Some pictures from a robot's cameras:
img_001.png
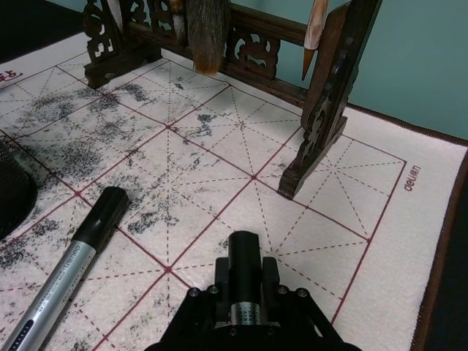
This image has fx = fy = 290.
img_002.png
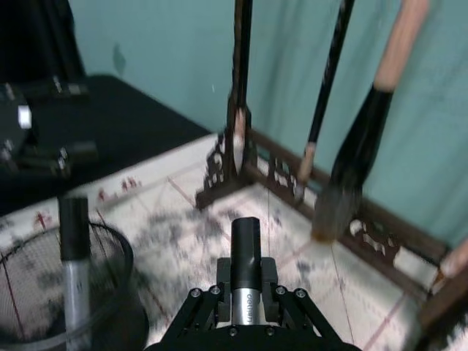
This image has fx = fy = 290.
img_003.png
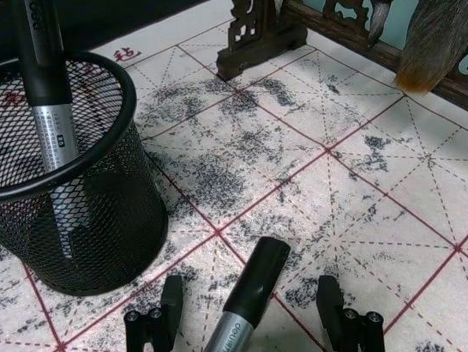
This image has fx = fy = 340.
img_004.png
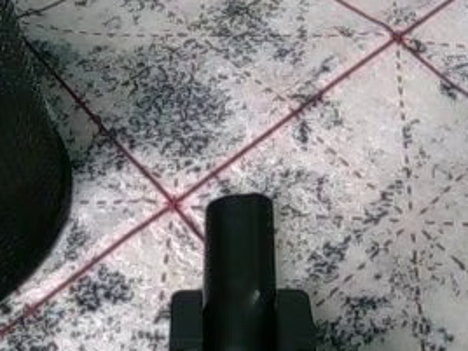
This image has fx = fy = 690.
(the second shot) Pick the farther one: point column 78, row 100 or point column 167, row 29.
Point column 167, row 29
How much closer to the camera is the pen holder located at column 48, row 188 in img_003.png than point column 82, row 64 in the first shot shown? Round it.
24 centimetres
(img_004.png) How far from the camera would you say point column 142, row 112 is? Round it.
23 centimetres
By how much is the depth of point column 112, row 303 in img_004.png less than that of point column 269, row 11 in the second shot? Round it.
15 centimetres
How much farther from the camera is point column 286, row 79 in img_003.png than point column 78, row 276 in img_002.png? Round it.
11 centimetres
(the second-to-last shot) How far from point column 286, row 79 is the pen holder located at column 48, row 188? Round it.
23 centimetres
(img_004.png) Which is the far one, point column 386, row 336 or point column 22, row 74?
Point column 386, row 336
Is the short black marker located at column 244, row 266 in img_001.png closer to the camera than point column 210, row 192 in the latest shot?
Yes
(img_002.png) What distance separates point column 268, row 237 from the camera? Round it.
33 centimetres
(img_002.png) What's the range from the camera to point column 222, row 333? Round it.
11 centimetres
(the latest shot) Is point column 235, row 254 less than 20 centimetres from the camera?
Yes
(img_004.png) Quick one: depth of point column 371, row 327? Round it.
19 centimetres
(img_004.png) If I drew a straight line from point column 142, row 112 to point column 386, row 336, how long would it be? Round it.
10 centimetres
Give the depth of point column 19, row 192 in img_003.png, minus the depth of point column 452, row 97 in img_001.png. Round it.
-16 centimetres
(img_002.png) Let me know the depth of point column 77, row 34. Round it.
79 centimetres
